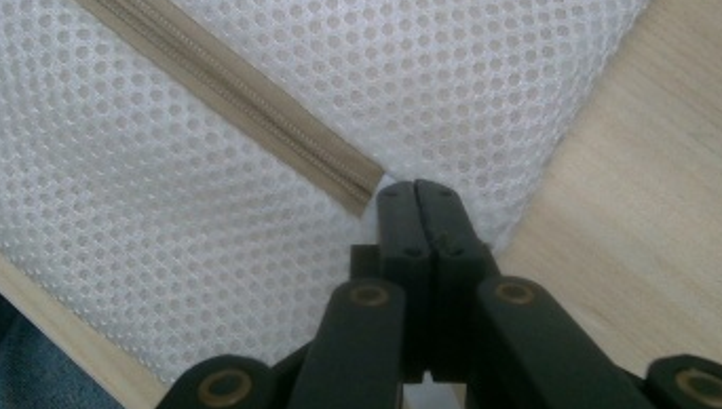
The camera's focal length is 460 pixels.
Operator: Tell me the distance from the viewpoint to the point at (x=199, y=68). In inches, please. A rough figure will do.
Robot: The depth is 5 inches.
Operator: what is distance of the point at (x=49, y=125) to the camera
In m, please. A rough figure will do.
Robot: The depth is 0.12 meters.
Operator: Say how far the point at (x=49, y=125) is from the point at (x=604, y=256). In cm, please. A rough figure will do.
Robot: Close to 14 centimeters.
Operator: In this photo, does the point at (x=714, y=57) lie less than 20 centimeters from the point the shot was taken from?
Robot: Yes
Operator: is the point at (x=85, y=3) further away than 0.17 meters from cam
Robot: No
